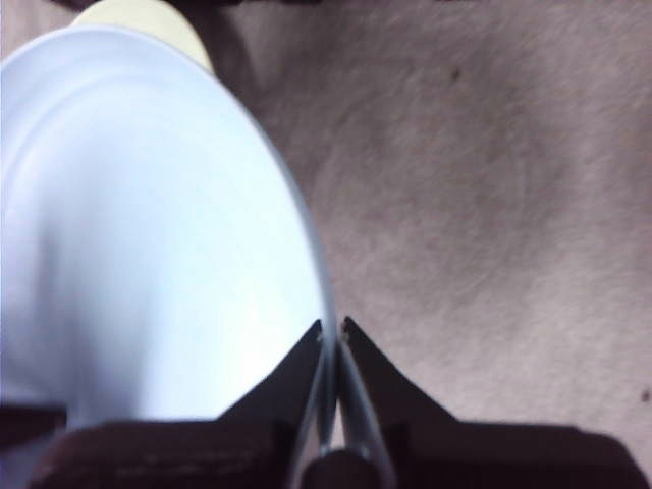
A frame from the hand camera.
Tell me if the spot at pixel 99,60 is beyond 10cm from the camera.
(A) No
(B) Yes
B
distance from camera to the spot at pixel 330,455?
(A) 4.7cm
(B) 7.4cm
B
camera to the spot at pixel 401,51 distance pls
(A) 54.4cm
(B) 25.1cm
B
How far does the spot at pixel 360,288 lie from the point of view of this shot?
(A) 56.9cm
(B) 38.8cm
(C) 26.5cm
(D) 18.1cm
C
The spot at pixel 563,221 — depth?
(A) 21.3cm
(B) 30.2cm
(C) 42.8cm
(D) 60.7cm
A
What's the range from the camera to the spot at pixel 362,367?
(A) 18.0cm
(B) 10.0cm
B
I'd like the distance from the camera to the spot at pixel 134,123.
(A) 4.3cm
(B) 17.3cm
(C) 8.6cm
B
